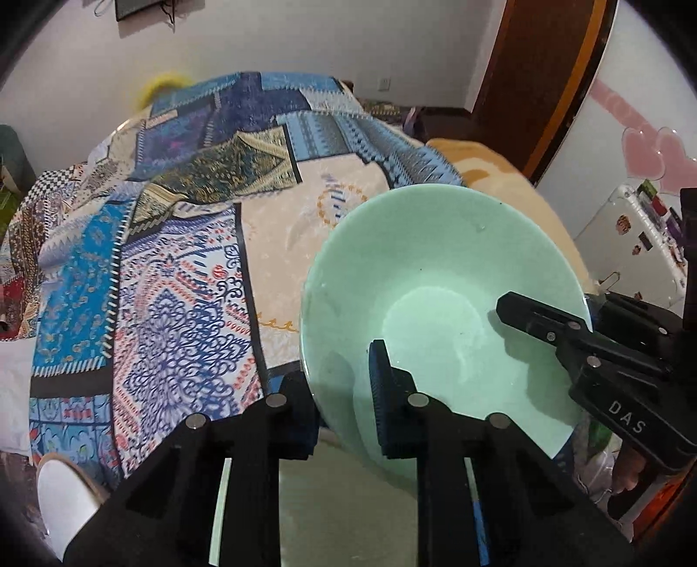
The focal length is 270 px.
- If you stretched a string from the spot at x=530, y=108 straight to the spot at x=215, y=230, how long would it be?
(A) 3693mm
(B) 1968mm
(C) 6930mm
(D) 13005mm
- B
- Depth reading at the spot at x=340, y=269?
(A) 225mm
(B) 115mm
- B
- How far does the camera sit from the spot at x=430, y=230?
(A) 73mm
(B) 140mm
- B
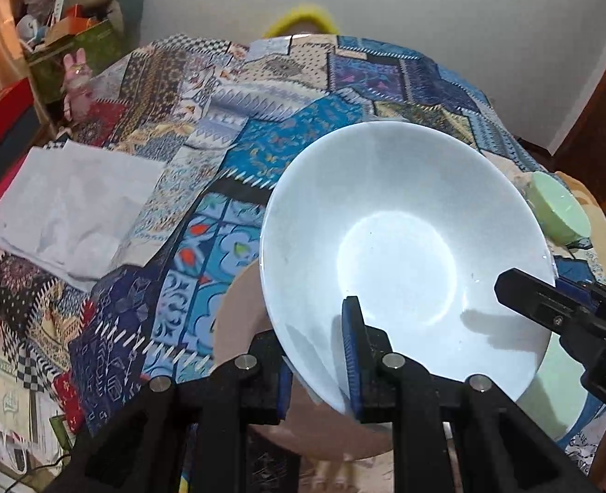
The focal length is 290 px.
- If you stretched a string from the spot at x=256, y=328 straight to the spot at x=152, y=236, how long would it be?
(A) 189mm
(B) 87mm
- A
- Depth reading at the spot at x=559, y=159?
(A) 2144mm
(B) 1511mm
- B
- How far does the camera sit from the spot at x=256, y=328?
(A) 77mm
(B) 112mm
(C) 164mm
(D) 240mm
- C
